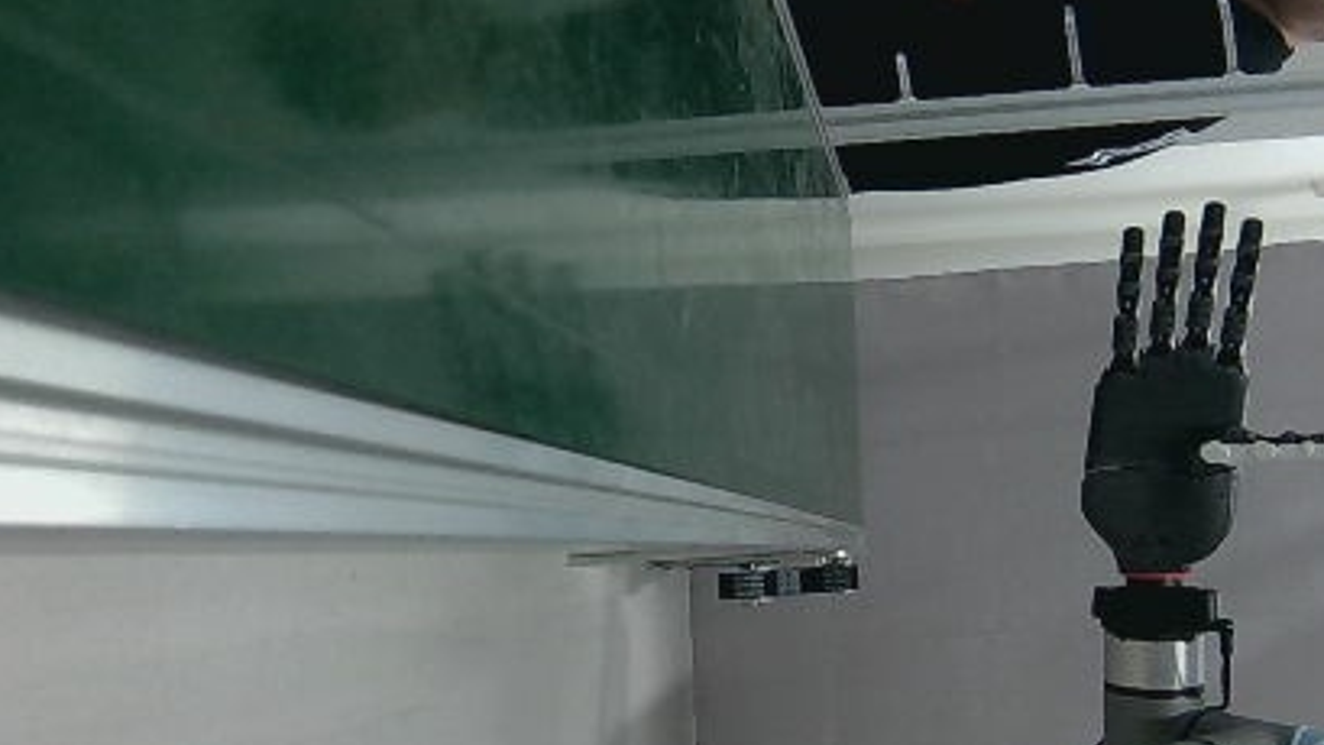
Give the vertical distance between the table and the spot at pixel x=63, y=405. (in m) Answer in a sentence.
It's 0.203 m up.

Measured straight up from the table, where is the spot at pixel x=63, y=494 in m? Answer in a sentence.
It's 0.202 m up.

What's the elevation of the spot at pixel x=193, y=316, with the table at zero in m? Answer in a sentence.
Its height is 0.204 m.

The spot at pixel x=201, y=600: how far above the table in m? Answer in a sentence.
Its height is 0.000 m.

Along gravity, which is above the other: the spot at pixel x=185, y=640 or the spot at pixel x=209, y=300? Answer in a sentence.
The spot at pixel x=209, y=300 is higher.

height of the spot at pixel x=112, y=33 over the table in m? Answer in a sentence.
It's 0.204 m up.

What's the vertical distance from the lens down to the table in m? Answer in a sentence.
It's 0.286 m up.

